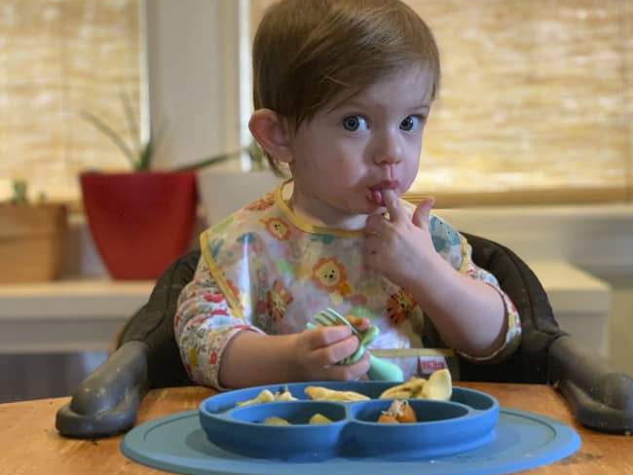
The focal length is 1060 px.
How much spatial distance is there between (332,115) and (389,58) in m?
0.08

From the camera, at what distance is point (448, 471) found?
68cm

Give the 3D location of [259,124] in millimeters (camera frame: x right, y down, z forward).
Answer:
(-62, -123, 1144)

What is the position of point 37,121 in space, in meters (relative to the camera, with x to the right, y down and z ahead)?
(-0.62, -0.26, 2.35)

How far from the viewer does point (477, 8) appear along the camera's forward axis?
224 centimetres

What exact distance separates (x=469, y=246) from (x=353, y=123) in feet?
0.77

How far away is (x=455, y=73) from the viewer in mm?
2243

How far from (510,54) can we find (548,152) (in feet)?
0.73

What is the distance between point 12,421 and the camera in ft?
2.91

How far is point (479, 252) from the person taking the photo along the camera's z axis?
130cm

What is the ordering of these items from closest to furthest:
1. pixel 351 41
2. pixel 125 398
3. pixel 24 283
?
1. pixel 125 398
2. pixel 351 41
3. pixel 24 283

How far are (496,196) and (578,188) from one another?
182 millimetres

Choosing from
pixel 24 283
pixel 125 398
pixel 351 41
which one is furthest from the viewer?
pixel 24 283

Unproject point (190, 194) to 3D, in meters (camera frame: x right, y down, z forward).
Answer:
(-0.26, -0.09, 2.17)

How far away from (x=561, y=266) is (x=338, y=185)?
1.18 meters

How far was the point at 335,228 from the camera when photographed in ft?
3.72

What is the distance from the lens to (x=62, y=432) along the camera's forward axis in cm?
84

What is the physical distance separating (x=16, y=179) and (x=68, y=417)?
5.27 feet

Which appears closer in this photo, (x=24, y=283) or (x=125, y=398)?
(x=125, y=398)

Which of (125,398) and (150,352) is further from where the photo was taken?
(150,352)

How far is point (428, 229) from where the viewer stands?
1.10 m

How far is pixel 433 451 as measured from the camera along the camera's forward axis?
2.37ft

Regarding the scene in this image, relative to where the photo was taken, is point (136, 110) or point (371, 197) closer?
point (371, 197)
